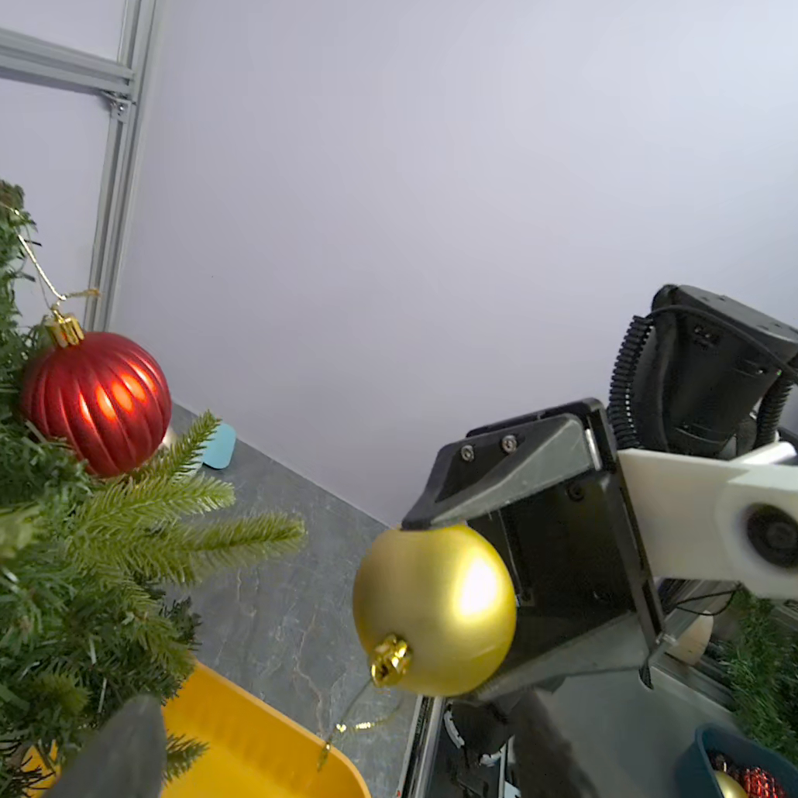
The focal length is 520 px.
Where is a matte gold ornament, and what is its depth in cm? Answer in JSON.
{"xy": [433, 608], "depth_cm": 15.5}
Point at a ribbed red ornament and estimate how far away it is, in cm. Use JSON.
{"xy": [96, 403], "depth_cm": 19.5}
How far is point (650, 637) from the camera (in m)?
0.193
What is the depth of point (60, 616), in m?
0.202
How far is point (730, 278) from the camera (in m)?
0.615
